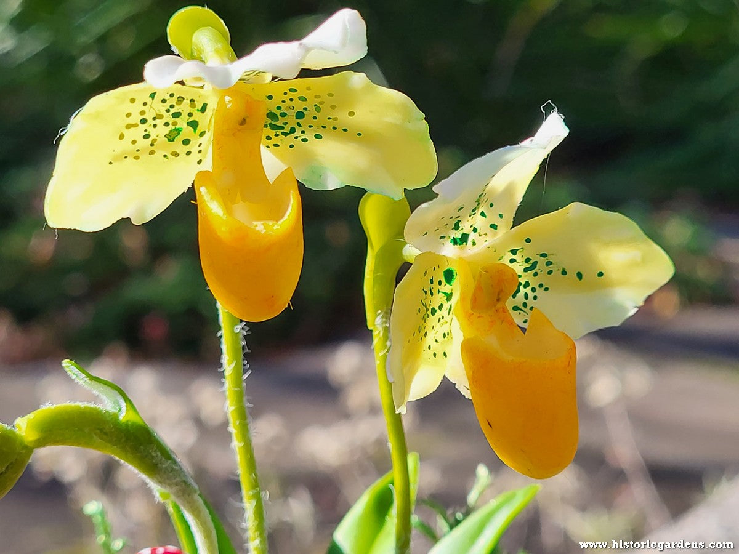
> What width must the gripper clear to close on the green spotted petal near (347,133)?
approx. 0.023 metres
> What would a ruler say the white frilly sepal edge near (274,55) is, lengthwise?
approx. 0.038 metres
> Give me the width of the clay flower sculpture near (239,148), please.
approx. 0.072 metres
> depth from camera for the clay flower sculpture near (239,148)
approx. 0.211 metres
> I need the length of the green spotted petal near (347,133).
approx. 0.042 metres
